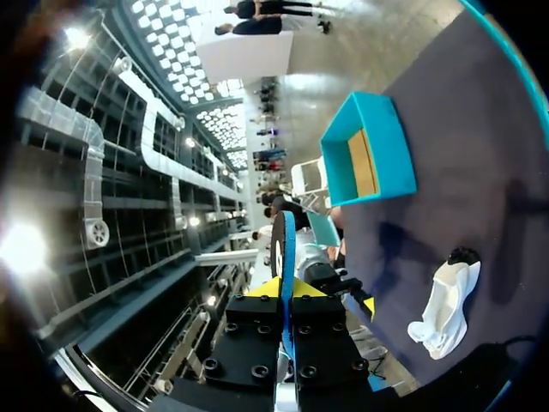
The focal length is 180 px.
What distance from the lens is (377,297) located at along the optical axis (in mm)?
650

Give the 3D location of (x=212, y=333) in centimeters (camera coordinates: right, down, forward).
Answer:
(-319.6, 528.2, 601.0)

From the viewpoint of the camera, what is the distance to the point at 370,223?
0.69m

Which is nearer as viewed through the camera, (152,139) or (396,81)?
(396,81)

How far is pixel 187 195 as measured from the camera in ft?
21.59

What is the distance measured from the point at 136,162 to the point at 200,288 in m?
5.43

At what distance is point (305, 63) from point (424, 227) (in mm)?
4221

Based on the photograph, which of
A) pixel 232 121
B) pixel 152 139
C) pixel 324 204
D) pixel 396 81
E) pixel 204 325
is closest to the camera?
pixel 396 81

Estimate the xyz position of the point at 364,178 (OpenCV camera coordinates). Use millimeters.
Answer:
(315, -133, 678)

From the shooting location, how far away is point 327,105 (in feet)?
8.60

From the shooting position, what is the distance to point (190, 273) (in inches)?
249.84

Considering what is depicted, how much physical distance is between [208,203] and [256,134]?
3.75 meters

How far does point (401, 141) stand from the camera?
399 millimetres

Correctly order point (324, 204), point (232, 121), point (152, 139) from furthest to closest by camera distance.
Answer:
point (232, 121)
point (152, 139)
point (324, 204)

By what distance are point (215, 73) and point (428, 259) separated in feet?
21.49

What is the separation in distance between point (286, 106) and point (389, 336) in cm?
638.1

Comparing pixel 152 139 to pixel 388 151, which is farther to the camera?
pixel 152 139

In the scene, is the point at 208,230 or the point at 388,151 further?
the point at 208,230

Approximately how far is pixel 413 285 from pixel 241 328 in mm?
572

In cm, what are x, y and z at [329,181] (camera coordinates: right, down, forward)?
(18.4, -12.5, 74.4)

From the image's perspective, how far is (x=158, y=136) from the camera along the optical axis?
483.5cm

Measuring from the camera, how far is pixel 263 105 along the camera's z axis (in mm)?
6688

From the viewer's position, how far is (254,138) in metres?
7.29
